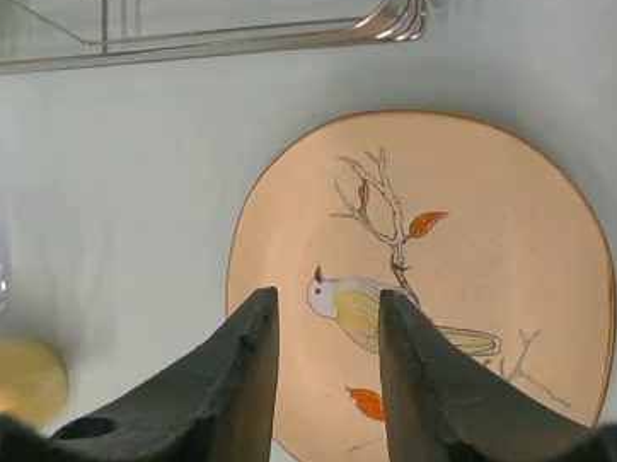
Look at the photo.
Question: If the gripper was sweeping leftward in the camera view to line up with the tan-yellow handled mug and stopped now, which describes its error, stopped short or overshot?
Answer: stopped short

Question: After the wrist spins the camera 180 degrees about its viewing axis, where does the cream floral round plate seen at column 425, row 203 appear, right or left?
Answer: left

